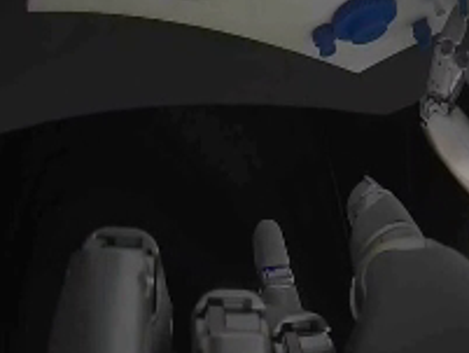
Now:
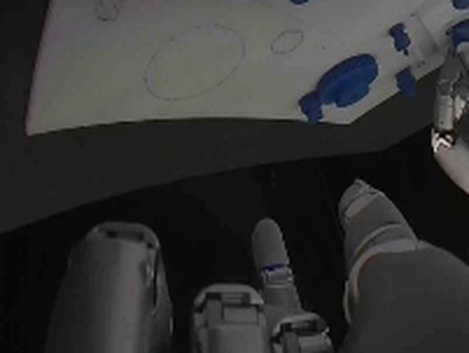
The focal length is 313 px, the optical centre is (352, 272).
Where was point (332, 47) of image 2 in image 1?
out of view
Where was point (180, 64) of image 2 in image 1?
out of view
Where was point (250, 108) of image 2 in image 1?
[262, 29]
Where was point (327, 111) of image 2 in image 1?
[340, 47]
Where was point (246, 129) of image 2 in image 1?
[254, 55]
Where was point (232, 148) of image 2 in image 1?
[237, 76]
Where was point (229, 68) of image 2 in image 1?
out of view
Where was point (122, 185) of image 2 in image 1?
[119, 98]
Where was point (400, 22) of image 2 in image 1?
out of view
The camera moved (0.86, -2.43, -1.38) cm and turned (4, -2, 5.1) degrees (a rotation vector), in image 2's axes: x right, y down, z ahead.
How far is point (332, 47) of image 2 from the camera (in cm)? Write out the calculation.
In image 1: out of view, so can't triangulate
Depth by eye ≈ 22.2 cm
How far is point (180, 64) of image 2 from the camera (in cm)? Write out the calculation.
In image 1: out of view, so can't triangulate
Depth by eye ≈ 15.0 cm
